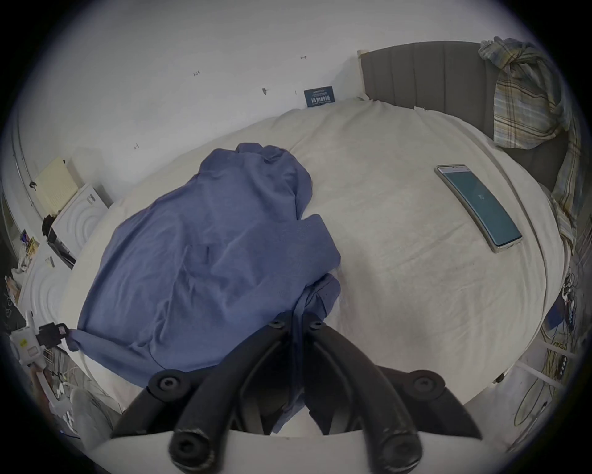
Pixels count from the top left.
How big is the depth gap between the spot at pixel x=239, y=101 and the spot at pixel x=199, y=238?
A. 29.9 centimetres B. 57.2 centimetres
B. 57.2 centimetres
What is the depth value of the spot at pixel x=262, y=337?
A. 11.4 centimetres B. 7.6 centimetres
B. 7.6 centimetres
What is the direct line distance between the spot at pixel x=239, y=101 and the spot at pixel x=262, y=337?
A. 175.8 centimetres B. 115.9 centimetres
B. 115.9 centimetres
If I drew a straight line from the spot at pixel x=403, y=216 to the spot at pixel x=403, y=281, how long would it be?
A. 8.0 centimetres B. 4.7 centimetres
A. 8.0 centimetres
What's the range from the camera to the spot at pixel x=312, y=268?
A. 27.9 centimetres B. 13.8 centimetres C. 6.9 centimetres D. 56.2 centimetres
B. 13.8 centimetres
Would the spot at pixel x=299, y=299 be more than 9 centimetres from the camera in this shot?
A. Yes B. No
A. Yes
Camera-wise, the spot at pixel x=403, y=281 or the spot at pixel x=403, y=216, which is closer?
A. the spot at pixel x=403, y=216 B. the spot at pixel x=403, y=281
B. the spot at pixel x=403, y=281
